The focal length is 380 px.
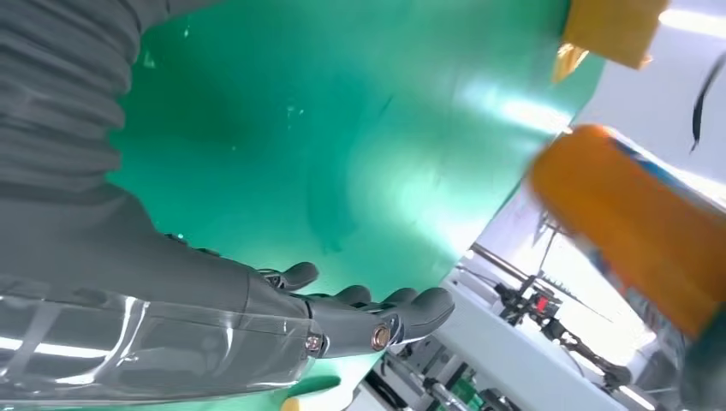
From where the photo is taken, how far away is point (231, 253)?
343 mm

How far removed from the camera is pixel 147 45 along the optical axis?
0.210m

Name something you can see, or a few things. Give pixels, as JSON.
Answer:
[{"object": "bottle", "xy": [633, 223]}]

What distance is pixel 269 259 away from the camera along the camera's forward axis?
38.6 centimetres
